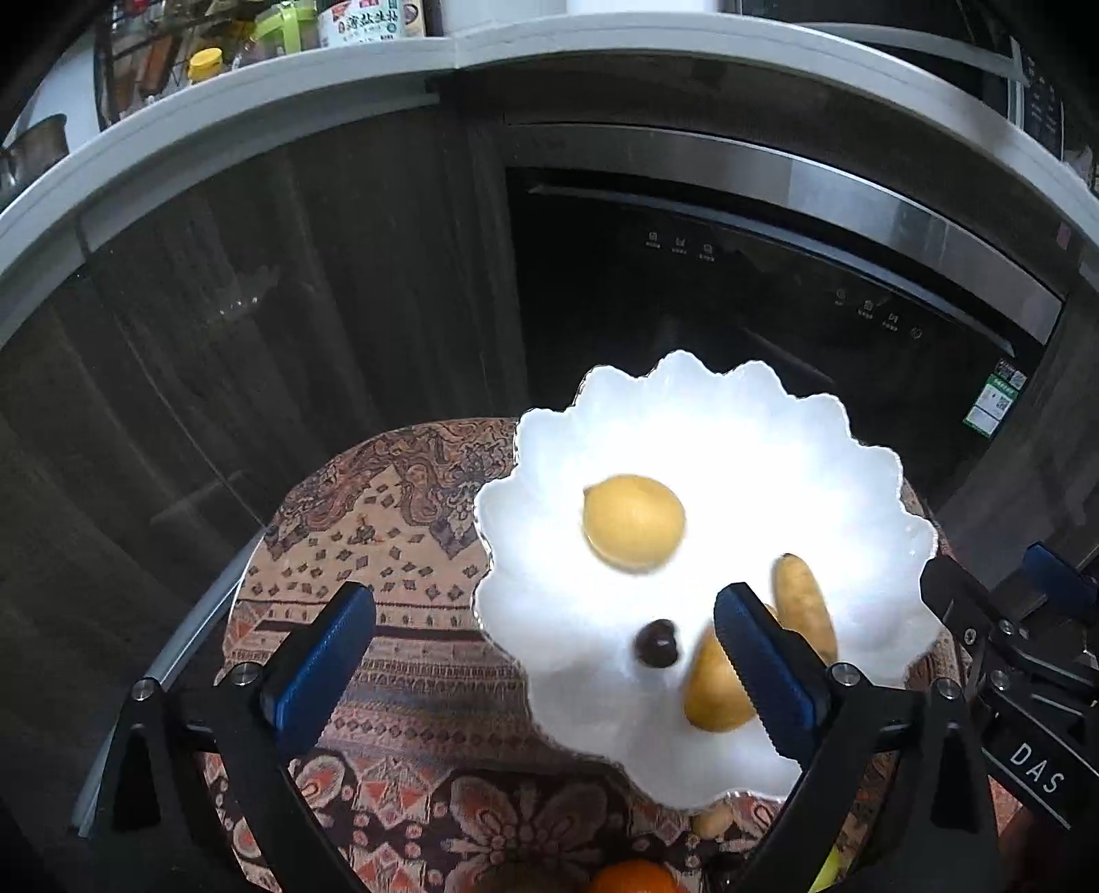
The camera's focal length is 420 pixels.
Would recording the width of the lemon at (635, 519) in place of the width of the dark cherry at (654, 646) underestimate or overestimate the true width of the dark cherry at (654, 646)?
=> Overestimate.
If the arm's fingers were set just wide enough for the dark cherry at (654, 646), would they be too wide for the lemon?
=> No.
